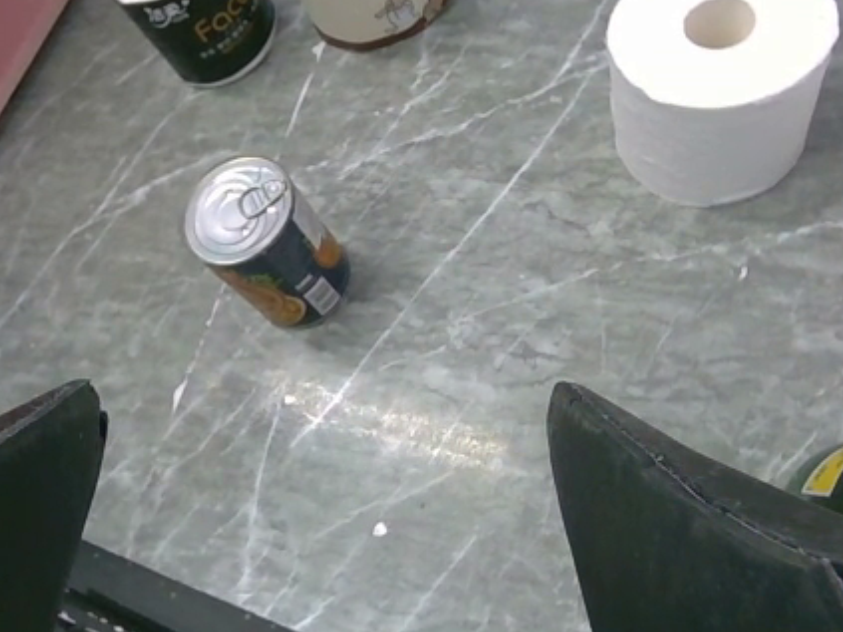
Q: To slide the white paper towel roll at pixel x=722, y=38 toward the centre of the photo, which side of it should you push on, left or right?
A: Right
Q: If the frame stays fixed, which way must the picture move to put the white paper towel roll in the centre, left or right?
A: Left
